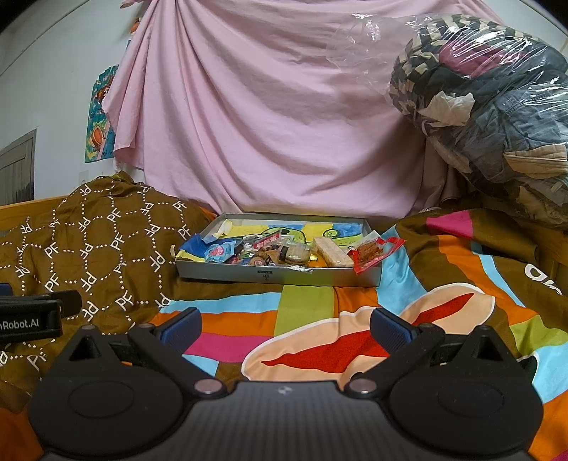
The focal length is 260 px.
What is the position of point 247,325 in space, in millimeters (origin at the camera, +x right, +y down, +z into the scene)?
(-54, 108, 347)

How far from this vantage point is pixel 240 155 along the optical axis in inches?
24.63

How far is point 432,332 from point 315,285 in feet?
1.087

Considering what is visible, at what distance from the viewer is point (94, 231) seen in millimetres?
422

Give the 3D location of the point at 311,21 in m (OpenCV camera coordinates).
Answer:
(0.067, -0.609, 0.515)

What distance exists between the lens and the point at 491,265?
335 millimetres

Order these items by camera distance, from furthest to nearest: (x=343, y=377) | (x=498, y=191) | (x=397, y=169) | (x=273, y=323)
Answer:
(x=397, y=169) > (x=498, y=191) > (x=273, y=323) > (x=343, y=377)

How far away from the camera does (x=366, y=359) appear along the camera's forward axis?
0.267 meters

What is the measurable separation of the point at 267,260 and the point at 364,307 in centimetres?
17.9

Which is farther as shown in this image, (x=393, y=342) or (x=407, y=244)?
(x=407, y=244)

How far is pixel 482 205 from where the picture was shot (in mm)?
514

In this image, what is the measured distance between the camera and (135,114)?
619 mm

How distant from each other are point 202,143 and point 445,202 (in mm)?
633

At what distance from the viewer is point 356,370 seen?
0.837 feet

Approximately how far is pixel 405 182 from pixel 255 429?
2.182ft

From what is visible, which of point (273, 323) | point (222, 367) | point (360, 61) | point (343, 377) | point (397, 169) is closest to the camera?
point (343, 377)

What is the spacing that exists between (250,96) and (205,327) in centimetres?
56.8

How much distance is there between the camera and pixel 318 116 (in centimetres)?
60.8

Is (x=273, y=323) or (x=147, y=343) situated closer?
(x=147, y=343)

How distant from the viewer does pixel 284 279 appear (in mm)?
412

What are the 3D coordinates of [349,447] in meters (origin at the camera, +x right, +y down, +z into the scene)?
(0.011, 0.037, 0.037)

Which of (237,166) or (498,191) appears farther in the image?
(237,166)

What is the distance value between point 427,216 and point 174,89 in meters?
0.704
